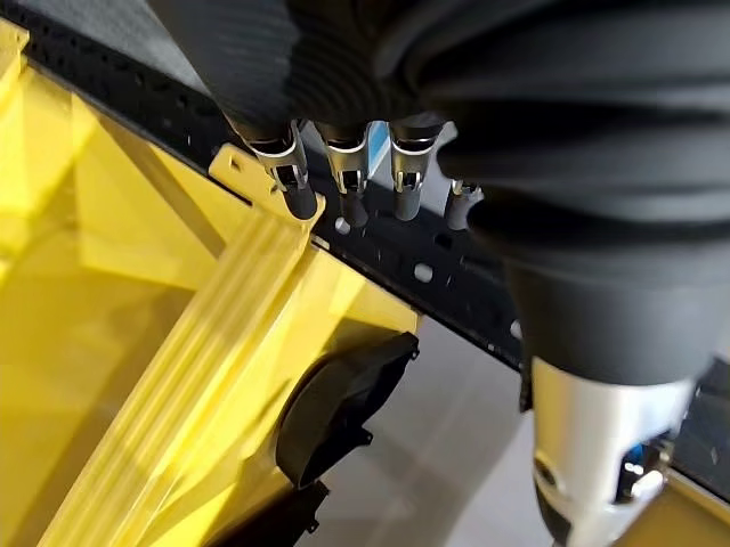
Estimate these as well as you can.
- distance from camera to the point at (353, 112): 8.8 cm
- the point at (348, 88) z distance from camera: 7.9 cm
- the point at (261, 397) depth (from camera): 25.1 cm
- camera depth of the point at (35, 153): 37.2 cm
- depth at the point at (601, 508): 7.0 cm
- 3D distance between the point at (353, 112) and the point at (110, 433): 22.8 cm
- spatial distance the point at (35, 153) to the point at (261, 397): 37.3 cm
- the point at (235, 311) z distance from camera: 20.6 cm
